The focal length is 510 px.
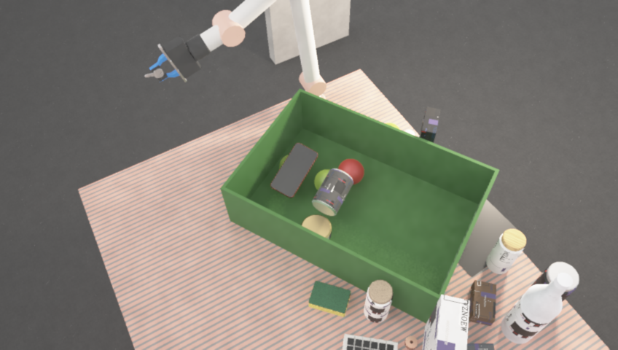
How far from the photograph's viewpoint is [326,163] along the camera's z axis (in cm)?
153.7

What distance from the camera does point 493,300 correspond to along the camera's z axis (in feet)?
4.083

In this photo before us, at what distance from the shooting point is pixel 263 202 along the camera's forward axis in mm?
1464

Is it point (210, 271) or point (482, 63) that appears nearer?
point (210, 271)

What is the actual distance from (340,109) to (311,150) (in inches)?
5.64

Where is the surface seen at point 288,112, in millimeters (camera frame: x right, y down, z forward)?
(-60, -180, 1463)

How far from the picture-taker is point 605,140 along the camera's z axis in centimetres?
244.8

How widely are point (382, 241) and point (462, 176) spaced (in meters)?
0.282

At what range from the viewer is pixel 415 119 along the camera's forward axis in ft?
8.369

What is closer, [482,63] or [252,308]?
[252,308]

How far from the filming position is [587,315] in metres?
1.967

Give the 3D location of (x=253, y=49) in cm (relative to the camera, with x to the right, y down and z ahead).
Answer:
(-31.6, -71.3, 287.2)

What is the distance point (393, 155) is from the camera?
148.1 centimetres

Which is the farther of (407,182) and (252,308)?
(407,182)

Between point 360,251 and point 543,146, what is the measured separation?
149.6cm

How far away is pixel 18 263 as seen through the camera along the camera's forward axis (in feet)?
7.048

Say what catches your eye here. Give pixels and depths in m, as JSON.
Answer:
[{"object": "jar", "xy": [506, 251], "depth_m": 1.224}, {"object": "bottle", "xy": [535, 309], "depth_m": 1.074}, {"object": "can", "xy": [332, 192], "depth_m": 1.334}, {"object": "box", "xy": [482, 302], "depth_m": 1.241}]

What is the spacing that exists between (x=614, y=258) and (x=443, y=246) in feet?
3.837
